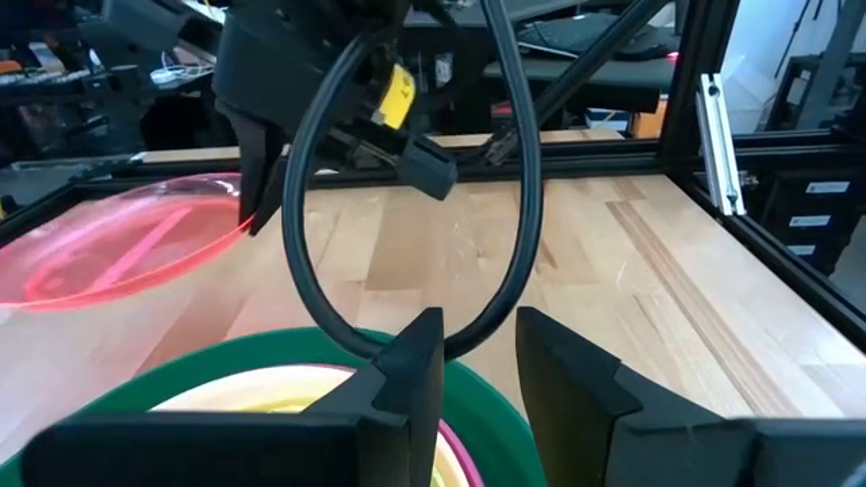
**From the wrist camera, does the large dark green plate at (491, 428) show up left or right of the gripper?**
Right.

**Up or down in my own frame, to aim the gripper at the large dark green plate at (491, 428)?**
Down.

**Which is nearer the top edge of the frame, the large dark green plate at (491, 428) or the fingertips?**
The fingertips.

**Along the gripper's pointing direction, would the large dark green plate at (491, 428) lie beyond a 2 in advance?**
Yes.

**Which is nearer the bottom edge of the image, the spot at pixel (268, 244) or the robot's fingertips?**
The robot's fingertips.

